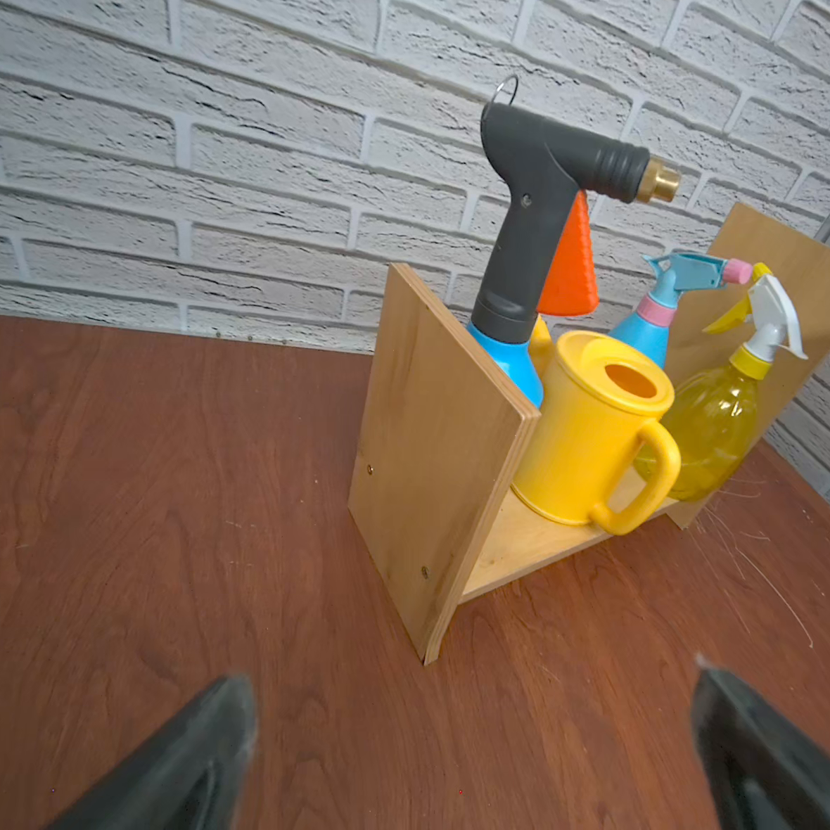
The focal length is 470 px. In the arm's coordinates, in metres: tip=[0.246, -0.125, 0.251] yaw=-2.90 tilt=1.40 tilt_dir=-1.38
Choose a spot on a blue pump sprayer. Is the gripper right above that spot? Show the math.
Blue pump sprayer: at (686, 271)
Going straight down, the gripper lands: below the picture
Gap right in the picture ≈ 0.172 m
Gap up in the picture ≈ 0.324 m
Picture right, in the arm's axes = (cos(yaw), sin(yaw)) = (cos(-2.90), sin(-2.90)) = (-0.971, -0.239)
Picture up, in the arm's axes = (-sin(yaw), cos(yaw)) = (0.239, -0.971)
Move = gap right · picture right + gap up · picture up = 0.172 · (-0.971, -0.239) + 0.324 · (0.239, -0.971) = (-0.090, -0.356) m
Target = tip + move = (0.246, -0.125) + (-0.090, -0.356) = (0.156, -0.481) m
Length of the move = √((-0.090)² + (-0.356)²) = 0.367 m
Lined up (within 0.02 m)? 0.367 ≥ 0.02, so no
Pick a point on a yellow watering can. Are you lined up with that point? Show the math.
Yellow watering can: at (607, 392)
Going straight down, the gripper lands: below the picture
Gap right in the picture ≈ 0.107 m
Gap up in the picture ≈ 0.220 m
Picture right, in the arm's axes = (cos(yaw), sin(yaw)) = (cos(-2.90), sin(-2.90)) = (-0.971, -0.239)
Picture up, in the arm's axes = (-sin(yaw), cos(yaw)) = (0.239, -0.971)
Move = gap right · picture right + gap up · picture up = 0.107 · (-0.971, -0.239) + 0.220 · (0.239, -0.971) = (-0.051, -0.239) m
Target = tip + move = (0.246, -0.125) + (-0.051, -0.239) = (0.195, -0.364) m
Length of the move = √((-0.051)² + (-0.239)²) = 0.244 m
Lined up (within 0.02 m)? 0.244 ≥ 0.02, so no
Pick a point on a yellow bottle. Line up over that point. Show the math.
Yellow bottle: at (710, 420)
Going straight down, the gripper lands: below the picture
Gap right in the picture ≈ 0.251 m
Gap up in the picture ≈ 0.301 m
Picture right, in the arm's axes = (cos(yaw), sin(yaw)) = (cos(-2.90), sin(-2.90)) = (-0.971, -0.239)
Picture up, in the arm's axes = (-sin(yaw), cos(yaw)) = (0.239, -0.971)
Move = gap right · picture right + gap up · picture up = 0.251 · (-0.971, -0.239) + 0.301 · (0.239, -0.971) = (-0.172, -0.352) m
Target = tip + move = (0.246, -0.125) + (-0.172, -0.352) = (0.074, -0.477) m
Length of the move = √((-0.172)² + (-0.352)²) = 0.392 m
Already lined up (within 0.02 m)? 0.392 ≥ 0.02, so no
